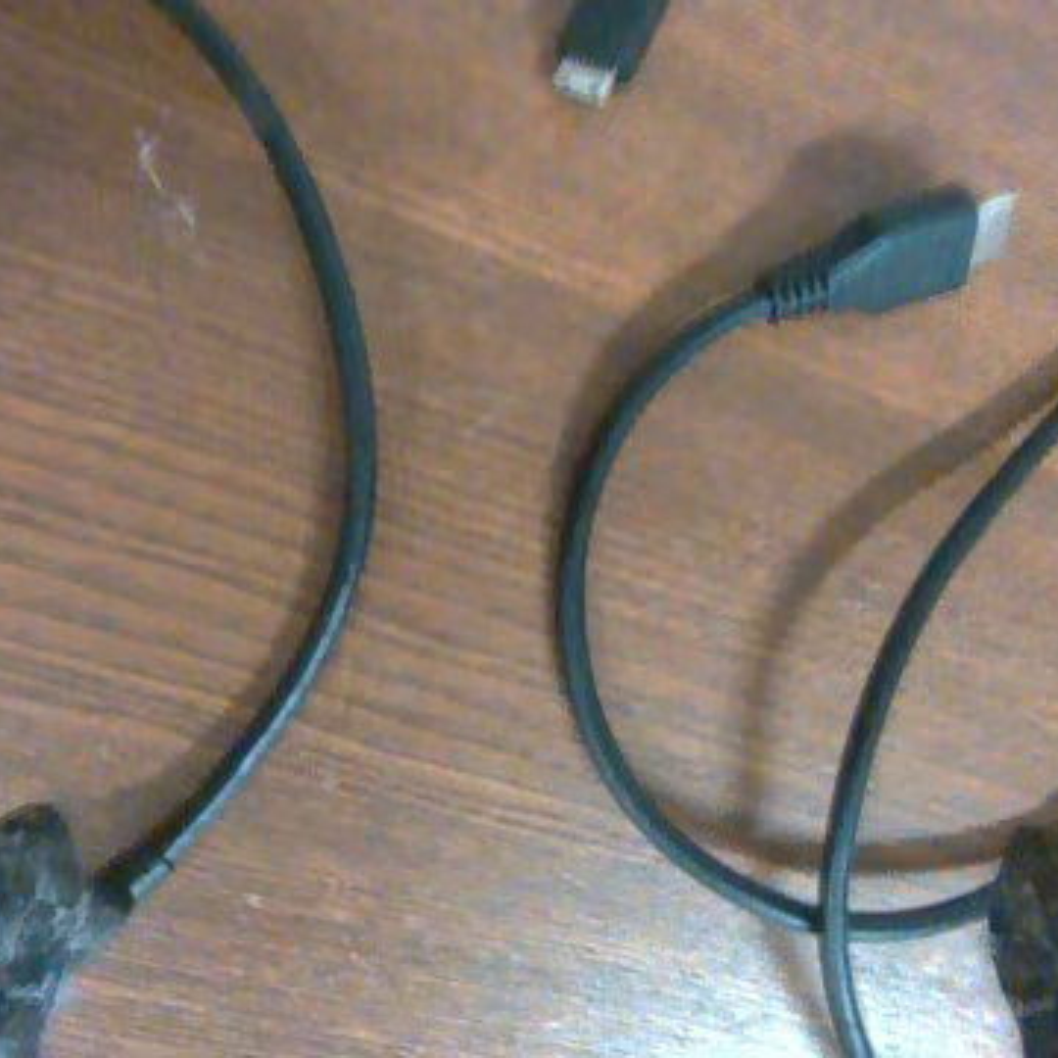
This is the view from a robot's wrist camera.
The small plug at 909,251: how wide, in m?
0.019 m.

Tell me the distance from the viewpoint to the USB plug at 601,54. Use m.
0.179 m.

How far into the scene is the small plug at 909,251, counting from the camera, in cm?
18.6 cm.

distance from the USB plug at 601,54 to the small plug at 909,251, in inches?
2.8 in.

